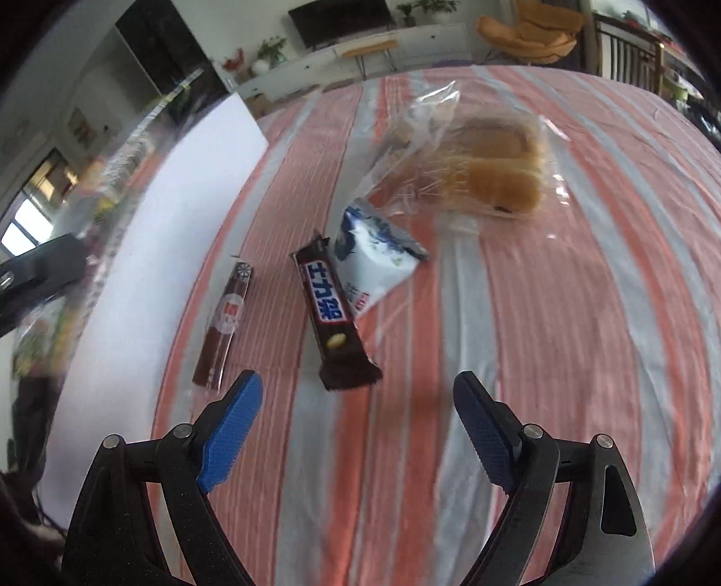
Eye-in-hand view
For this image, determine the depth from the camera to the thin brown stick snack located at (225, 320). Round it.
approx. 17 cm
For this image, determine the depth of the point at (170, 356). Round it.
approx. 19 cm
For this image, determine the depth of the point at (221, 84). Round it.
approx. 200 cm
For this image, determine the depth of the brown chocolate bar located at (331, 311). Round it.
approx. 14 cm
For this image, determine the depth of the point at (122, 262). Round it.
approx. 15 cm
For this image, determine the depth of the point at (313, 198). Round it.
approx. 23 cm
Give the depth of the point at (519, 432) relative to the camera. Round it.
approx. 7 cm
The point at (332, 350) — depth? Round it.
approx. 13 cm
